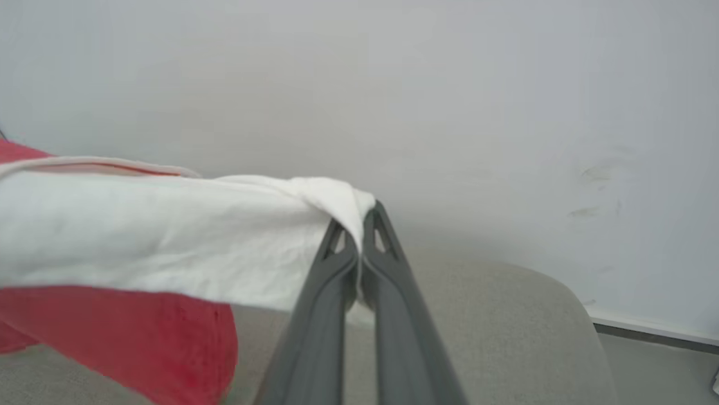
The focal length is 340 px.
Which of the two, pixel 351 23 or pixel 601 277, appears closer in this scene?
pixel 351 23

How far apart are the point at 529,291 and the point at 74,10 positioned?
2.954 ft

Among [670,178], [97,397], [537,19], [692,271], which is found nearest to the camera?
[97,397]

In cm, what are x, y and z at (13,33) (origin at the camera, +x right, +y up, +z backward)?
(-67.7, 33.0, -60.3)

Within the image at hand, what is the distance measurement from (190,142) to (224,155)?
0.08 metres

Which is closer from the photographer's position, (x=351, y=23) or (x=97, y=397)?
(x=97, y=397)

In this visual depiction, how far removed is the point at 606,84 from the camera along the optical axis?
476 millimetres

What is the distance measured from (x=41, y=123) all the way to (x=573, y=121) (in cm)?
110.2

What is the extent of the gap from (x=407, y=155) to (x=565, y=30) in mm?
296

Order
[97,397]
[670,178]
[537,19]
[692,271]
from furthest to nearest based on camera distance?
1. [692,271]
2. [670,178]
3. [537,19]
4. [97,397]

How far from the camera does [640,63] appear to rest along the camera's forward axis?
1.480 ft

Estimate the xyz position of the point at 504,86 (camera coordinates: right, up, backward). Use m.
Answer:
(0.222, 0.177, -0.507)

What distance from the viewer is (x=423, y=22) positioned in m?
0.47

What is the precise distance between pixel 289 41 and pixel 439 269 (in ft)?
1.42

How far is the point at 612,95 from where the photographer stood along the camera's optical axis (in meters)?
0.48

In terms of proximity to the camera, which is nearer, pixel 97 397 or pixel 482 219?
pixel 97 397

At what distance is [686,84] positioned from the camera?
0.46m

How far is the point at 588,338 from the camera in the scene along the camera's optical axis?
475mm

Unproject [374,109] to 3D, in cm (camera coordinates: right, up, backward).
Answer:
(2.6, 16.0, -57.0)

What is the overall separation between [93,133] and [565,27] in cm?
92.9

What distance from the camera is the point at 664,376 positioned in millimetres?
740

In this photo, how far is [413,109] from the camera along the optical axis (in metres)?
0.56

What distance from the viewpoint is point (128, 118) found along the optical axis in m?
0.68
